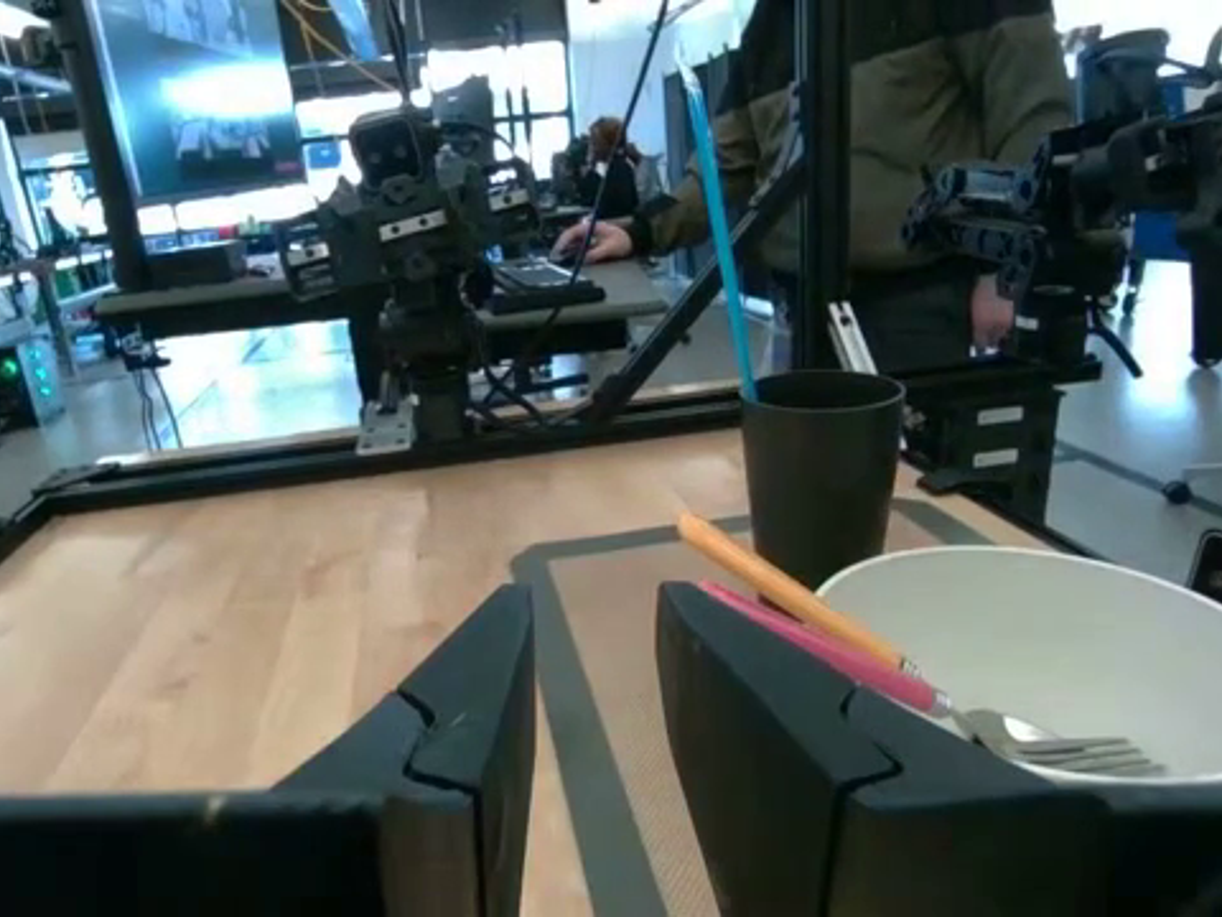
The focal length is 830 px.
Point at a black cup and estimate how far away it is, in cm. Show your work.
Position in the image: (823, 416)
Edges: (747, 478), (892, 478)
Span in pixels = 892 - 747 = 145 px
Actual span ≈ 6.6 cm
Distance from the camera = focal length * actual span / span in pixels = 830 * 6.6 / 145 = 37.8 cm
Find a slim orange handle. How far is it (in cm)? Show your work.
Position in the image: (762, 574)
Edges: (678, 520), (899, 669)
Span in pixels = sqrt((899 - 678)^2 + (669 - 520)^2) = 267 px
Actual span ≈ 9.4 cm
Distance from the camera = focal length * actual span / span in pixels = 830 * 9.4 / 267 = 29.2 cm
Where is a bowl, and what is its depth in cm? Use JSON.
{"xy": [1055, 638], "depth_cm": 34.2}
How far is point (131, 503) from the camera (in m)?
0.744
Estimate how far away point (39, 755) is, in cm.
40.5
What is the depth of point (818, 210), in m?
0.725
